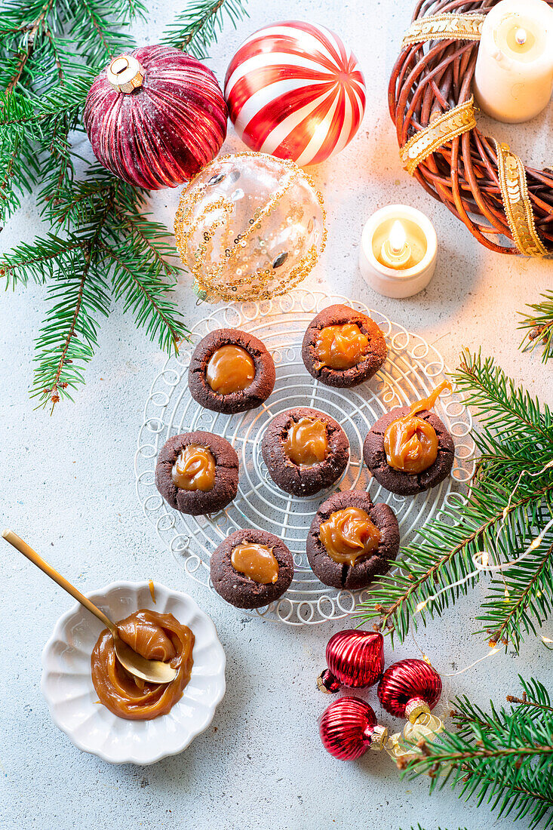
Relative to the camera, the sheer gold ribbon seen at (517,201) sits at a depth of 561 mm.
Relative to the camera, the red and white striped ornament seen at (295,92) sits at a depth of 546 mm.
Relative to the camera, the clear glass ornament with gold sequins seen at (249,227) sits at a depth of 536 mm.
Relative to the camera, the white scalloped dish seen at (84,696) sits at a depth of 603 mm.
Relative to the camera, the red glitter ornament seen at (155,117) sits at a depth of 533 mm.
